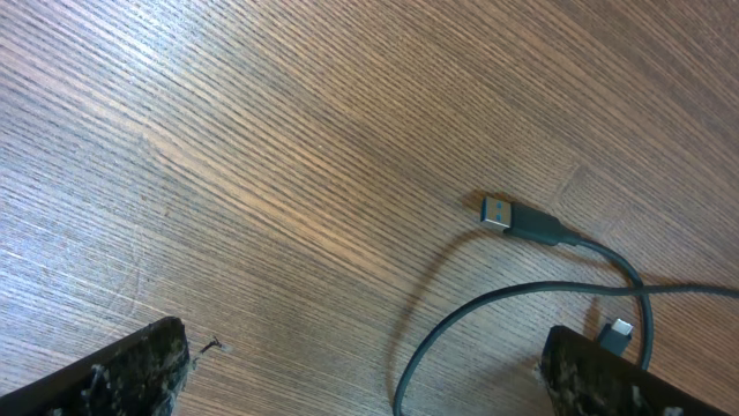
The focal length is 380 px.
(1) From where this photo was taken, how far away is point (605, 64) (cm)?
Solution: Roughly 16.6 cm from the viewpoint.
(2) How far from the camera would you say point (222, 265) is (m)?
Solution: About 0.160 m.
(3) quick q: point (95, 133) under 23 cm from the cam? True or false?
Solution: True.
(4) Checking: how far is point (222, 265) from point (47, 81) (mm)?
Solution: Close to 91 mm.
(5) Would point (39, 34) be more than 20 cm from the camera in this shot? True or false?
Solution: False.
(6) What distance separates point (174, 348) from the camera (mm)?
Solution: That's 90 mm.
